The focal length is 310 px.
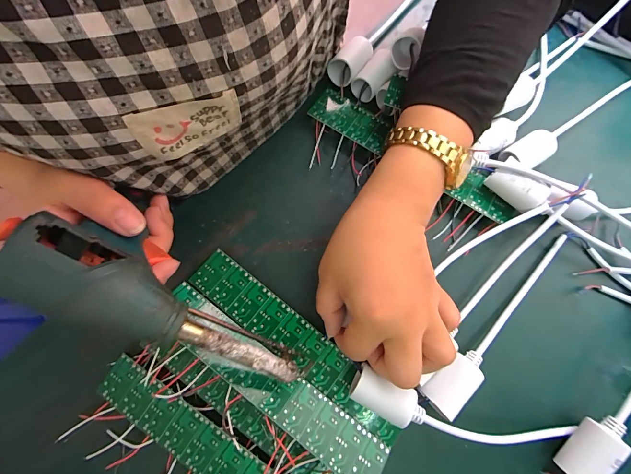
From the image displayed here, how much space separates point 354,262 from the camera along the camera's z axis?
198 millimetres

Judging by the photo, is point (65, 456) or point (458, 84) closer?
point (458, 84)

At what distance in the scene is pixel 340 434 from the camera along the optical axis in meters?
0.225

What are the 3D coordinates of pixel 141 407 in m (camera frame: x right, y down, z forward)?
(-0.130, 0.127, 0.234)

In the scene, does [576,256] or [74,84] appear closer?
[74,84]

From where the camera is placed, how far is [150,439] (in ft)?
0.764

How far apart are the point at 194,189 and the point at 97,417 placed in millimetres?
188

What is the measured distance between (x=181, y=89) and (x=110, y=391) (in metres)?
0.225

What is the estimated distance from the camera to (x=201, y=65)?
15.6 centimetres

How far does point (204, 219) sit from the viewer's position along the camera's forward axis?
0.284 meters

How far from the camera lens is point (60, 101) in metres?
0.151

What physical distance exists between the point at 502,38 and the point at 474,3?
0.029 meters

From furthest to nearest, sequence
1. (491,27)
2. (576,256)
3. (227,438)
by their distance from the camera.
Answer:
(576,256) → (227,438) → (491,27)

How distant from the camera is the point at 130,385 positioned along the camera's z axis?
236 mm

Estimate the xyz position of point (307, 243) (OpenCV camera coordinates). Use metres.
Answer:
(-0.007, 0.006, 0.280)

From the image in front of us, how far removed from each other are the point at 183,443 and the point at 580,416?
0.989 feet

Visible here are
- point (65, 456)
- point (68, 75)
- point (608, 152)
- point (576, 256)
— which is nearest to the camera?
point (68, 75)

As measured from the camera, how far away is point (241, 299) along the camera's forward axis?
0.834 feet

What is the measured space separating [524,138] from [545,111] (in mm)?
41

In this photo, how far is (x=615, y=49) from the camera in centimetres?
32.3

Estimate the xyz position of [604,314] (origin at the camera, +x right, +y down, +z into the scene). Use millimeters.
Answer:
(248, 67, 269)

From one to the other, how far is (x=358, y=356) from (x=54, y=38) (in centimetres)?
23.0

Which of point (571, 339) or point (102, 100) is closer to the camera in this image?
point (102, 100)
